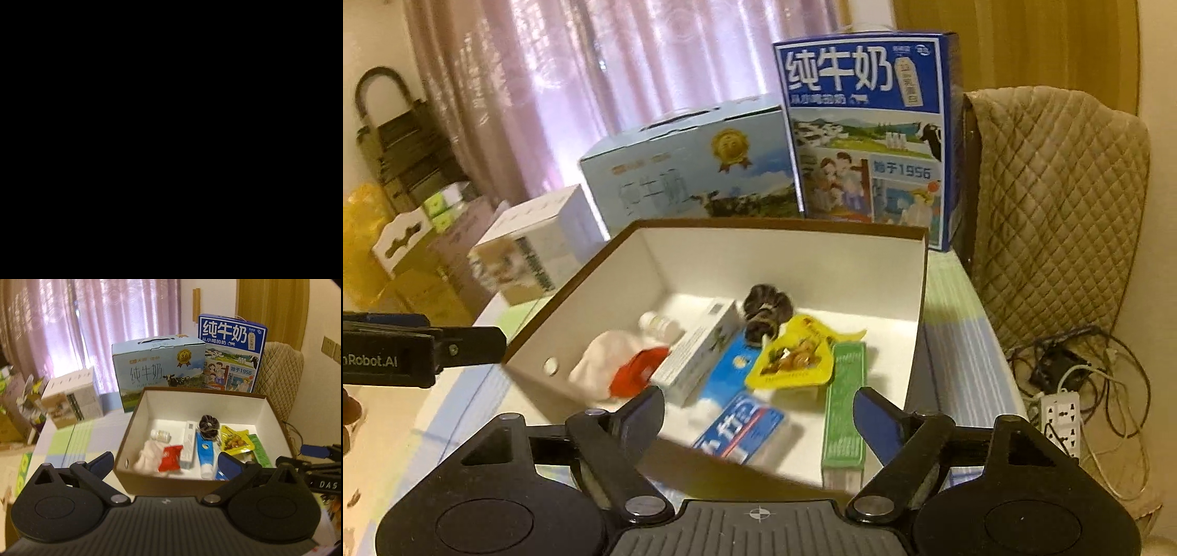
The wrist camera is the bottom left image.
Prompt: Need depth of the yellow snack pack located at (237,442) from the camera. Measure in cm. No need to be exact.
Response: 34 centimetres

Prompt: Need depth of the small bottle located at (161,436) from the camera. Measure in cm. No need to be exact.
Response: 42 centimetres

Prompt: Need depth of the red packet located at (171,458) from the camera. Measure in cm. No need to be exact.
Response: 33 centimetres

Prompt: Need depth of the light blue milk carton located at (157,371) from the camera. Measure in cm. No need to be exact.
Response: 44 centimetres

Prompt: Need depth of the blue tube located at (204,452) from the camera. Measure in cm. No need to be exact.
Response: 38 centimetres

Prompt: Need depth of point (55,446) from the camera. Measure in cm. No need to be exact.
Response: 40 centimetres

